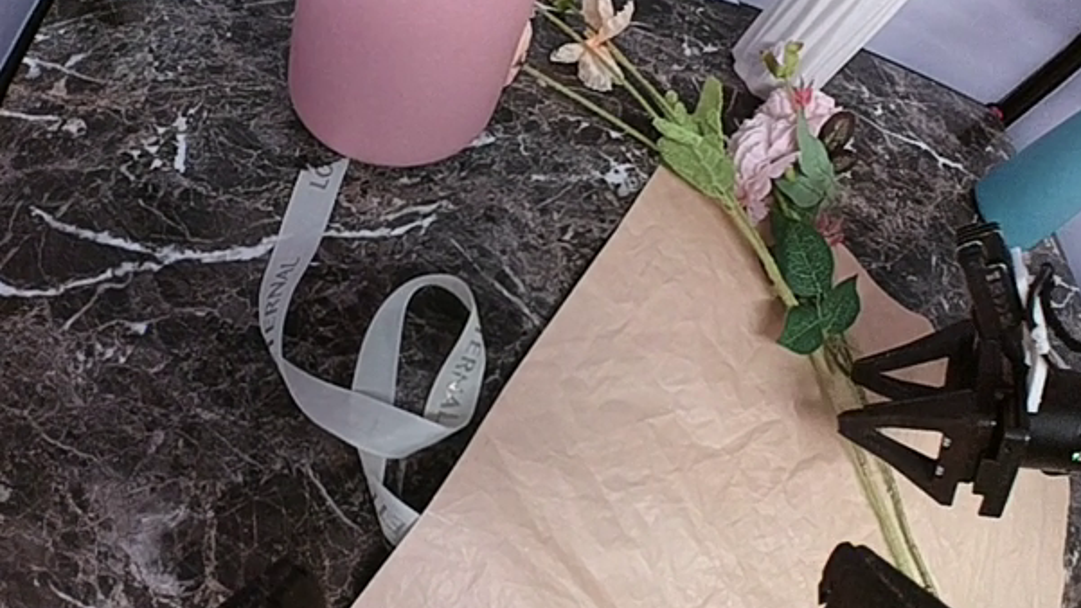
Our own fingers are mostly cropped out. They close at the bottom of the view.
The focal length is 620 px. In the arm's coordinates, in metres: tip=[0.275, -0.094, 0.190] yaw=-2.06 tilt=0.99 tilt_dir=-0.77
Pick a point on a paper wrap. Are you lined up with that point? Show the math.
Paper wrap: pixel (630, 536)
Where the gripper would land if it went straight down: (417, 588)
Offset right in the image ≈ 0.103 m
Offset up in the image ≈ 0.026 m
Image right, in the arm's axes = (cos(yaw), sin(yaw)) = (cos(-2.06), sin(-2.06)) = (-0.470, -0.883)
Image up, in the arm's axes = (-sin(yaw), cos(yaw)) = (0.883, -0.470)
Move = offset right * image right + offset up * image up = 0.103 * (-0.470, -0.883) + 0.026 * (0.883, -0.470) = (-0.025, -0.103) m
Target = tip + move = (0.275, -0.094) + (-0.025, -0.103) = (0.250, -0.197) m
Length of the move = sqrt((-0.025)^2 + (-0.103)^2) = 0.106 m
Lined up (within 0.02 m)? 0.106 >= 0.02, so no
